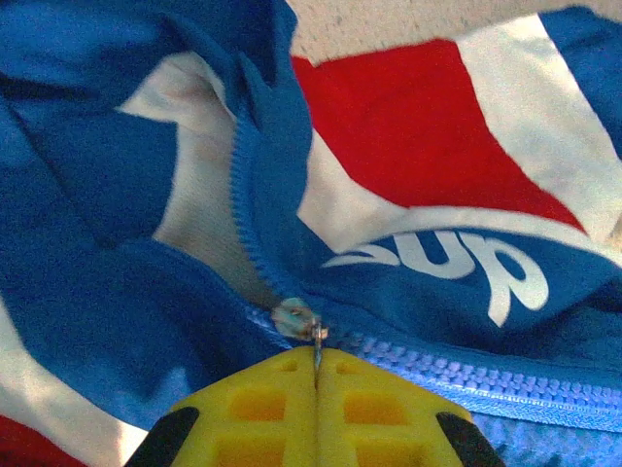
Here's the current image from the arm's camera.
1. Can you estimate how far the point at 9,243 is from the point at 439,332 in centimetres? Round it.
Roughly 16 cm
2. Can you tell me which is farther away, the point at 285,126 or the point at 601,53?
The point at 601,53
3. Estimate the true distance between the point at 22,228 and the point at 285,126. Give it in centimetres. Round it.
Roughly 11 cm
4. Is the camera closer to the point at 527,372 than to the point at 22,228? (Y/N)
Y
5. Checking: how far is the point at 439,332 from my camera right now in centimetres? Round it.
Roughly 14 cm
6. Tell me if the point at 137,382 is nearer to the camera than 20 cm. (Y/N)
Y
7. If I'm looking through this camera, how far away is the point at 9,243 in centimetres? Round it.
Roughly 14 cm
